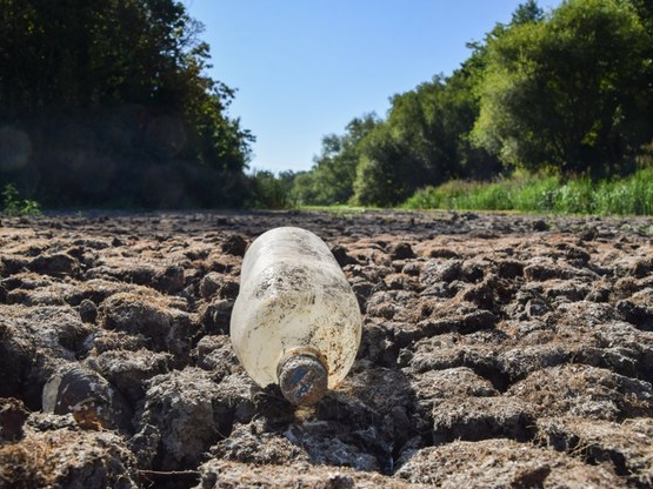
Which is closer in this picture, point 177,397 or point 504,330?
point 177,397

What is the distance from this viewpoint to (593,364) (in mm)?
2513

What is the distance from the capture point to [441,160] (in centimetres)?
4528

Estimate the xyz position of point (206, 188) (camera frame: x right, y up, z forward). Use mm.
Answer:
(-3622, 1686, 19696)

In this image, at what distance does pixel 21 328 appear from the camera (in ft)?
9.07

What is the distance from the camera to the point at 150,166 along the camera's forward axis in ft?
62.0

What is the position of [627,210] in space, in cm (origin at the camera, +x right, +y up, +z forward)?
(628, 70, 1371)

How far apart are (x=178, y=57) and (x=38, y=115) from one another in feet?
20.5

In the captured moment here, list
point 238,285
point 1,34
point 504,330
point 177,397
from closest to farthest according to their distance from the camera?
1. point 177,397
2. point 504,330
3. point 238,285
4. point 1,34

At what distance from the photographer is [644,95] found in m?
28.2

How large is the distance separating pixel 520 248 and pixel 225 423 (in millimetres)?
3621

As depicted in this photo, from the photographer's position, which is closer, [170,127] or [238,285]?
[238,285]

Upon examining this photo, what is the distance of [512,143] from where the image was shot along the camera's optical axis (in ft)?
93.5

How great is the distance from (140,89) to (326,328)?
62.8ft

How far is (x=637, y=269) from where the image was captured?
13.4 feet

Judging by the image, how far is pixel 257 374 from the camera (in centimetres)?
235

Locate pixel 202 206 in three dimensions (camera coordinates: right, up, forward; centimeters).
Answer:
(-365, 113, 1929)

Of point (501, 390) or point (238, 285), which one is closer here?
point (501, 390)

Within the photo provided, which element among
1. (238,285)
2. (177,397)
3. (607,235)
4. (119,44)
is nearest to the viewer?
(177,397)

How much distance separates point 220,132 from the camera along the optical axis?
24.1 metres

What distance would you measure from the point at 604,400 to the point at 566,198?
15713mm

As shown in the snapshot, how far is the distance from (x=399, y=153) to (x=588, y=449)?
48499mm

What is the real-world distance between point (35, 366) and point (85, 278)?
1532mm
